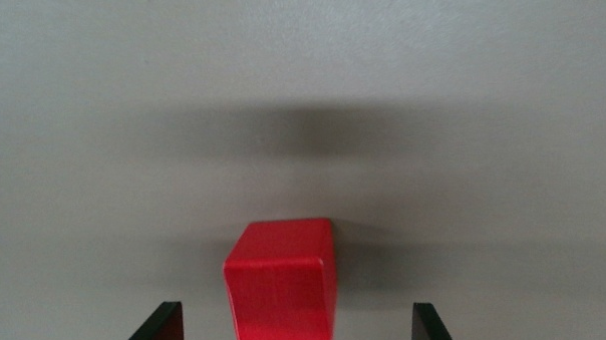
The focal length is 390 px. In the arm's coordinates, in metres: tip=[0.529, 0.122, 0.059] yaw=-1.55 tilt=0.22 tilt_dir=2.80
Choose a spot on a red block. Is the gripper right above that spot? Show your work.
Red block: at (282, 283)
Spot straight below the gripper: (304, 283)
Error right in the image ≈ -0.011 m
Error up in the image ≈ 0.000 m
Image right, in the arm's axes = (cos(yaw), sin(yaw)) = (cos(-1.55), sin(-1.55)) = (0.021, -1.000)
Image up, in the arm's axes = (-sin(yaw), cos(yaw)) = (1.000, 0.021)
Move = error right × image right + error up × image up = -0.011 × (0.021, -1.000) + 0.000 × (1.000, 0.021) = (0.000, 0.011) m
Target = tip + move = (0.529, 0.122) + (0.000, 0.011) = (0.529, 0.133) m
Distance to move = √(0.000² + 0.011²) = 0.011 m
Lined up (within 0.02 m)? 0.011 < 0.02, so yes
